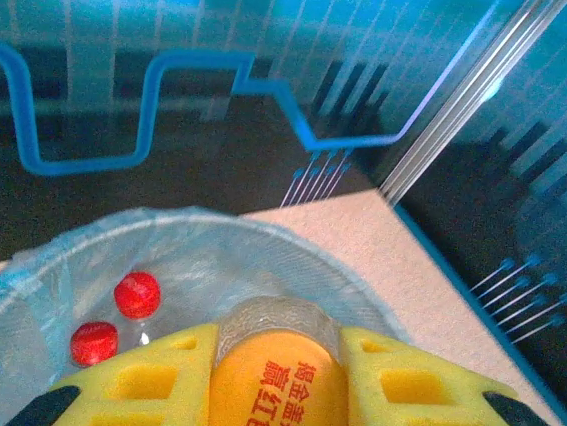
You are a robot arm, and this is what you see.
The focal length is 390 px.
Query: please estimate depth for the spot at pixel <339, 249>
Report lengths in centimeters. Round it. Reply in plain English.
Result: Measured from the camera, the spot at pixel <339, 249> is 70 cm away.
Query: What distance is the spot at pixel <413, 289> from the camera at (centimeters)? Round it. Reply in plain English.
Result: The spot at pixel <413, 289> sits 70 cm from the camera.
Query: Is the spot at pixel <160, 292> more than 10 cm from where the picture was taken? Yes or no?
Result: Yes
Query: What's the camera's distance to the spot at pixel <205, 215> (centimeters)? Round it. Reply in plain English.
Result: In this image, the depth of the spot at pixel <205, 215> is roughly 27 cm.
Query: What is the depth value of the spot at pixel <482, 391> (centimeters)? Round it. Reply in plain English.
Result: Measured from the camera, the spot at pixel <482, 391> is 6 cm away.
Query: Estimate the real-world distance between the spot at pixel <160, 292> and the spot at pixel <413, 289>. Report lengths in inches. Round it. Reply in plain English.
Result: From the spot at pixel <160, 292> to the spot at pixel <413, 289> it is 20 in.
